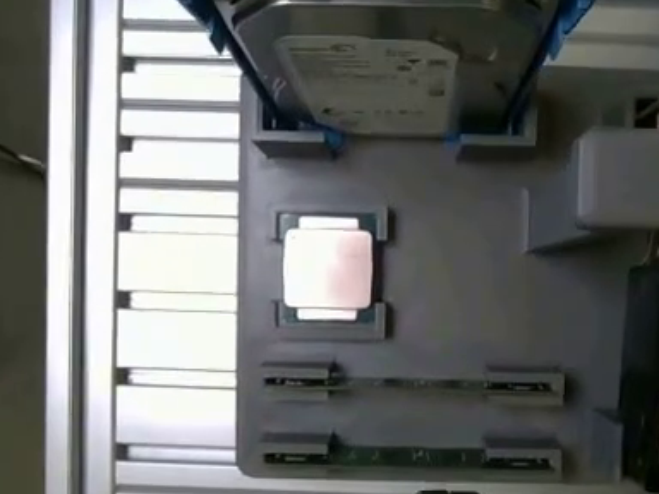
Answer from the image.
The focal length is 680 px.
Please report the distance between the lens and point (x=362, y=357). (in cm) 33.3 cm
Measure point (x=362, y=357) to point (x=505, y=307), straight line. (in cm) 7.5 cm
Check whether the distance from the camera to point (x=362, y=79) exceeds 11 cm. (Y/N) Y
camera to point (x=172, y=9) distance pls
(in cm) 36.7 cm
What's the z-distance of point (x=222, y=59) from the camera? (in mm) 361 mm
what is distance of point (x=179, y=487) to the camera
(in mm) 351 mm
